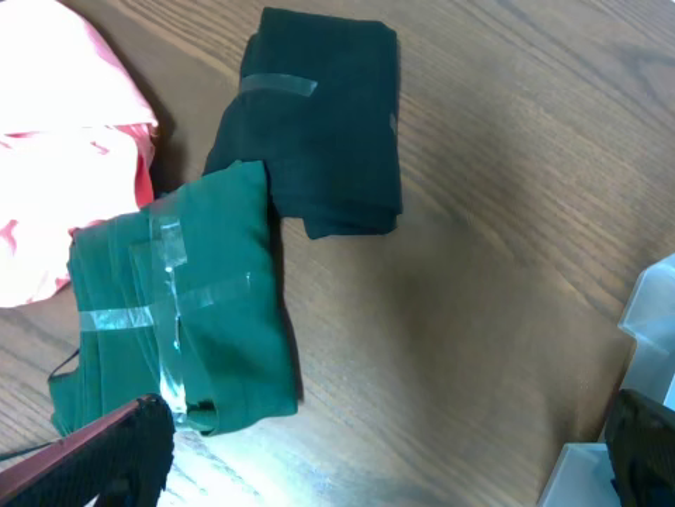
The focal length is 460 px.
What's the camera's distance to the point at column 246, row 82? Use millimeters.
The point at column 246, row 82 sits about 349 millimeters away.
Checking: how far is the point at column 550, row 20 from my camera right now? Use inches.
About 17.0 inches from the camera.
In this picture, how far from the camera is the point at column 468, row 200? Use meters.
The camera is 0.375 meters from the point at column 468, row 200.
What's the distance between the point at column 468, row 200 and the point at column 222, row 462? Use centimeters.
27.0 centimeters or so.
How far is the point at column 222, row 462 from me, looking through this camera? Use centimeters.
Approximately 31.6 centimeters.
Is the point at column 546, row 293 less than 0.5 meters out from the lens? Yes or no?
yes
